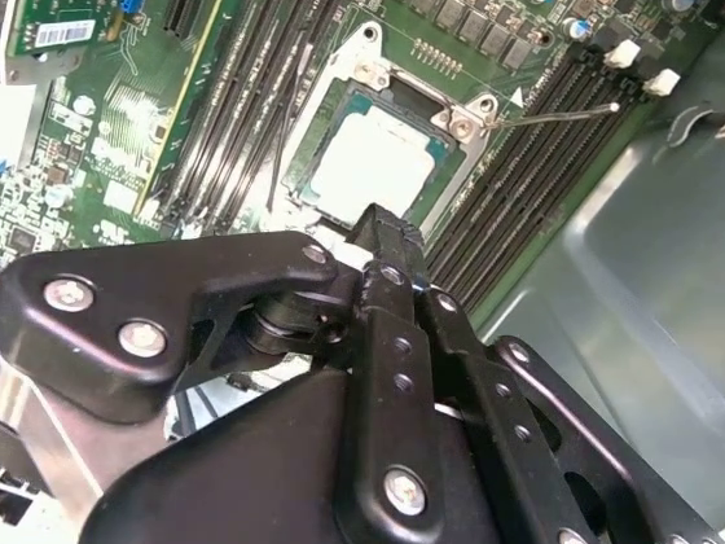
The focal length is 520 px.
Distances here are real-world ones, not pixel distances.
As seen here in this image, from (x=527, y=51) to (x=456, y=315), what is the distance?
12.5cm

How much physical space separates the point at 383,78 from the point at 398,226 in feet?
0.25

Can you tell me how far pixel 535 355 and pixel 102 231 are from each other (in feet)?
0.68

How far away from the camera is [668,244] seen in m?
0.18

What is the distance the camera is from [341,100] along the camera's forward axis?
0.21m

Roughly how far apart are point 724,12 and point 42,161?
0.957 feet

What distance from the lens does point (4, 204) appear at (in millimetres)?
236

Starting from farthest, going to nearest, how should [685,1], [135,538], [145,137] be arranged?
[145,137], [685,1], [135,538]

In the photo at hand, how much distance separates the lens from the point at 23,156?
0.22 m

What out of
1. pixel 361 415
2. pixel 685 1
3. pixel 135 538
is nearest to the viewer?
pixel 135 538

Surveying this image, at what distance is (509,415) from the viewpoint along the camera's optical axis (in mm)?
92

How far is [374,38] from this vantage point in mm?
204

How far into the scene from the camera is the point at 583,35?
7.73 inches

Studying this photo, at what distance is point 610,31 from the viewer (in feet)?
0.61

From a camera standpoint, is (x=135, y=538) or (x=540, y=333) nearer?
(x=135, y=538)

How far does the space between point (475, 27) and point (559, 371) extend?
0.450 feet

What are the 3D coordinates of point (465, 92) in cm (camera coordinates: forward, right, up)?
(21.4, 4.3, 7.5)

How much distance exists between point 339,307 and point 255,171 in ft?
0.43

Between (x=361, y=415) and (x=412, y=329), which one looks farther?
(x=412, y=329)

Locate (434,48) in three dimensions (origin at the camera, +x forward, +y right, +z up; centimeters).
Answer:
(20.6, 2.9, 9.0)

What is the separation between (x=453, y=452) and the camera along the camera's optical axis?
0.09 m

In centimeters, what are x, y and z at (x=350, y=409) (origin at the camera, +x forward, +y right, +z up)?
(7.9, -0.2, -2.1)
